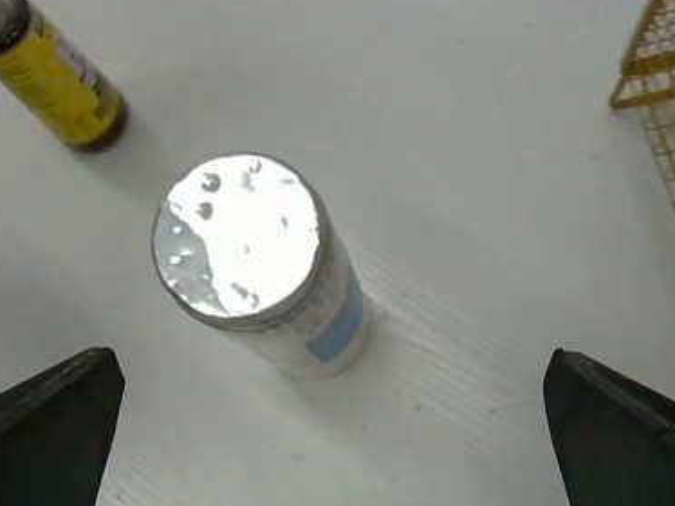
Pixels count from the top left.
fingertips to the silver-lidded bottle @ (251, 257), forward component along the gripper's pointing direction only?
Answer: Roughly 6.6 cm.
I need to line up with the silver-lidded bottle @ (251, 257). How far sideways?
Answer: Left: 2.4 cm.
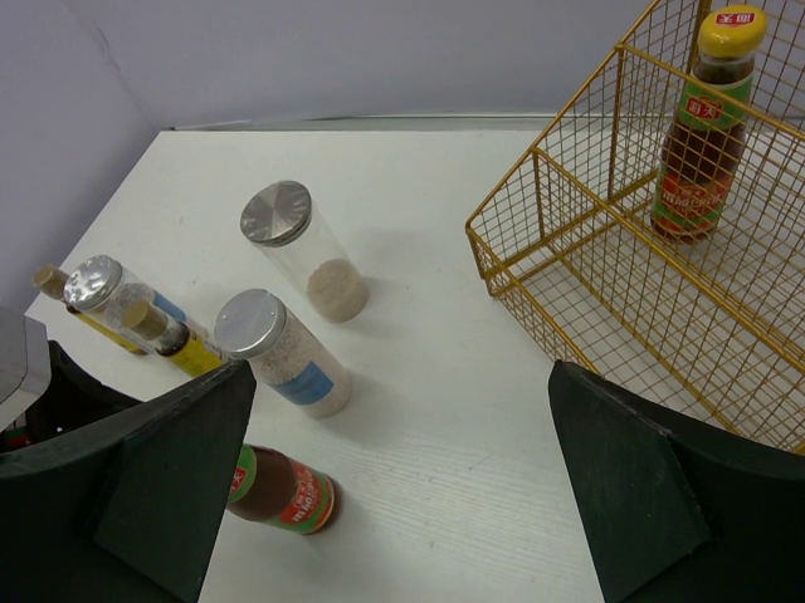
fingertips to the silver lid @ (274, 219), forward component along the gripper's pointing direction only?
Answer: Roughly 25.0 cm.
I need to line up with the yellow cap @ (733, 30). How far sideways?
Answer: Right: 18.7 cm.
